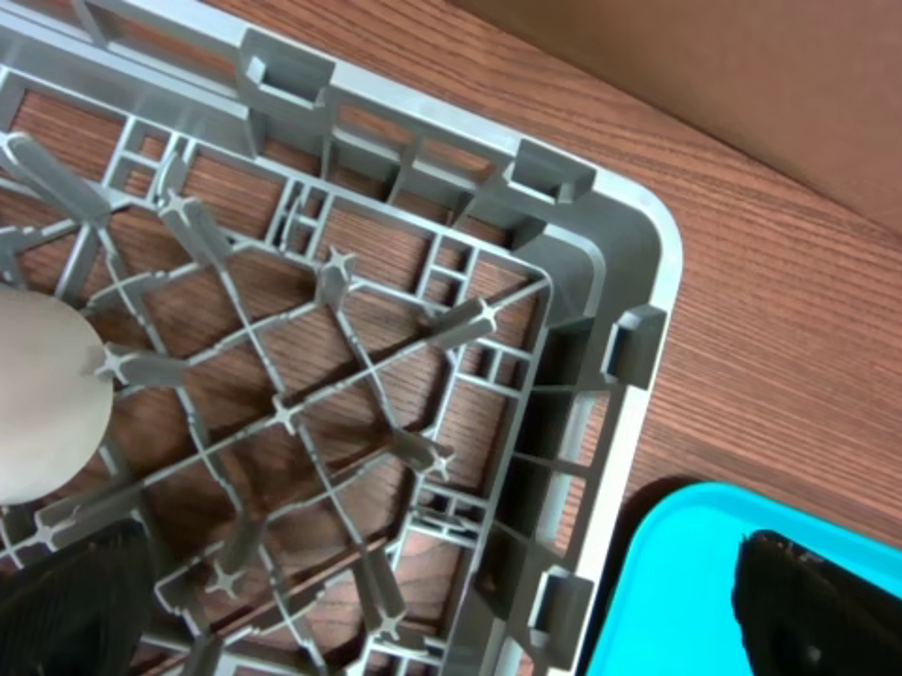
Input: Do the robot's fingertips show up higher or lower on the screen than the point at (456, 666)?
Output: higher
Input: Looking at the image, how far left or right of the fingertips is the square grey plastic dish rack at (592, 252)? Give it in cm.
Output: 6.1 centimeters right
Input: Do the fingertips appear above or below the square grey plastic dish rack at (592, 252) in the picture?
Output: below
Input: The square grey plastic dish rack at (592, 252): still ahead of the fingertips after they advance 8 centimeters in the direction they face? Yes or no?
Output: yes
